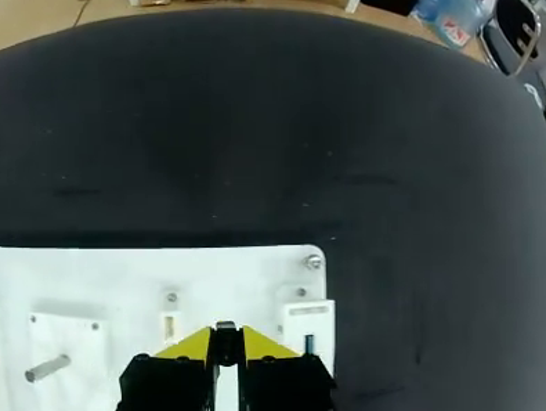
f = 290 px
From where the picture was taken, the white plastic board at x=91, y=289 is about 15.2 cm away.
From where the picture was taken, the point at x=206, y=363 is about 8.2 cm away.
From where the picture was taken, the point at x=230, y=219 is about 18.4 cm away.
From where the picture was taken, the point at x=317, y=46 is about 23.4 cm away.
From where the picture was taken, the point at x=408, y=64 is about 25.1 cm away.
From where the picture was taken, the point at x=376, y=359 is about 17.7 cm away.
